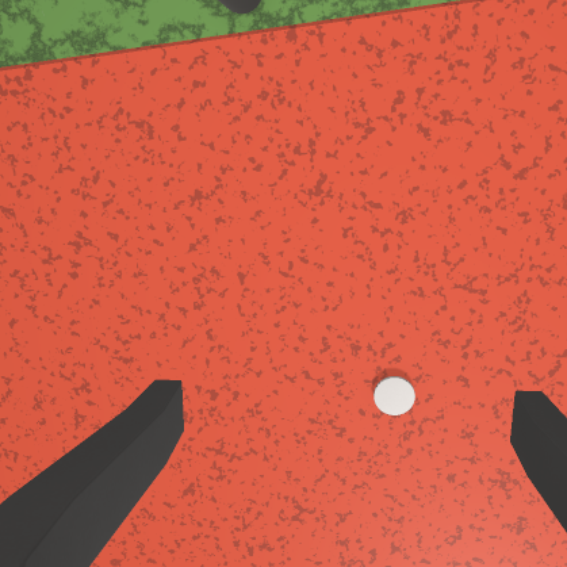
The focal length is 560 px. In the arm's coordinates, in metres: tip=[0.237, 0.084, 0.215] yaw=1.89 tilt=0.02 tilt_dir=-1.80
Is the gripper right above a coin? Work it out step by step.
Coin: at (394, 395)
Spot straight below the gripper: (351, 285)
Error right in the picture ≈ 0.025 m
Error up in the picture ≈ -0.060 m
Picture right, in the arm's axes = (cos(yaw), sin(yaw)) = (cos(1.89), sin(1.89)) = (-0.314, 0.949)
Picture up, in the arm's axes = (-sin(yaw), cos(yaw)) = (-0.949, -0.314)
Move = error right * picture right + error up * picture up = 0.025 * (-0.314, 0.949) + (-0.060) * (-0.949, -0.314) = (0.049, 0.043) m
Target = tip + move = (0.237, 0.084) + (0.049, 0.043) = (0.286, 0.127) m
Length of the move = sqrt(0.049^2 + 0.043^2) = 0.065 m
Lined up (within 0.02 m)? 0.065 >= 0.02, so no
